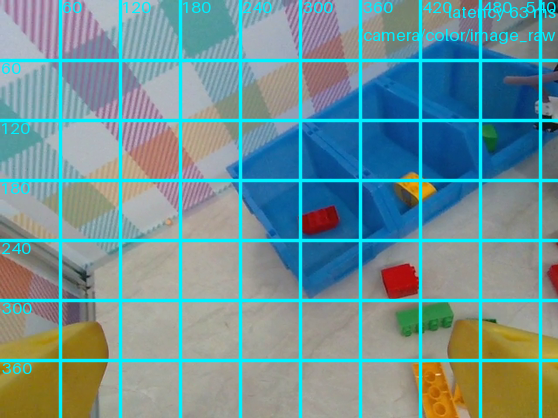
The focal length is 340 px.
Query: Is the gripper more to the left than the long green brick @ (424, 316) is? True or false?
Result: true
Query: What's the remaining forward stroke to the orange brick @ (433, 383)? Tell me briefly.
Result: 0.184 meters in the pointing direction.
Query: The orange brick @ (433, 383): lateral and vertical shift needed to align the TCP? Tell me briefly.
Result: About 0.176 meters to the right and 0.264 meters down.
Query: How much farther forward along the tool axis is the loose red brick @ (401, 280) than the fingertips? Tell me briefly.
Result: Roughly 0.291 meters ahead of the tips.
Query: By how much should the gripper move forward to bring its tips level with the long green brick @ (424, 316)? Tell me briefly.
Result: Approx. 0.243 meters.
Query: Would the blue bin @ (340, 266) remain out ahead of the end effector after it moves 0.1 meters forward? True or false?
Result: true
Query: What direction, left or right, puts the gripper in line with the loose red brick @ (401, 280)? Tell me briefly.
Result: Confirmed: right.
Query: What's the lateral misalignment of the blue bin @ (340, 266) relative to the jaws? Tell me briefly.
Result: Roughly 0.090 meters to the right for the blue bin @ (340, 266).
